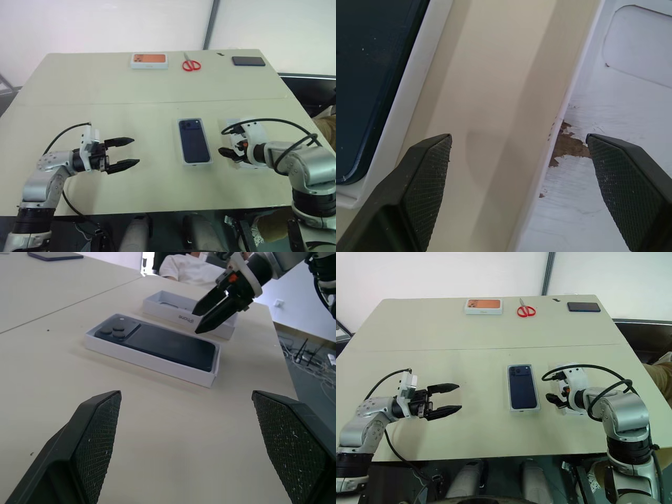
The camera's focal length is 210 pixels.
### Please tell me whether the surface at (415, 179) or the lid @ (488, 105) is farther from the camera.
The lid @ (488, 105)

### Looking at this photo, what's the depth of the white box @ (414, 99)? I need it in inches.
4.4 in

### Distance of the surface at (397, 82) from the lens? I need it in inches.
4.0 in

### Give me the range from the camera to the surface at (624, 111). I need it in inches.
4.6 in

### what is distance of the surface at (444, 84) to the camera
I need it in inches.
4.8 in

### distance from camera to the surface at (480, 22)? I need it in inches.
5.0 in

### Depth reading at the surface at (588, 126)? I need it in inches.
4.5 in

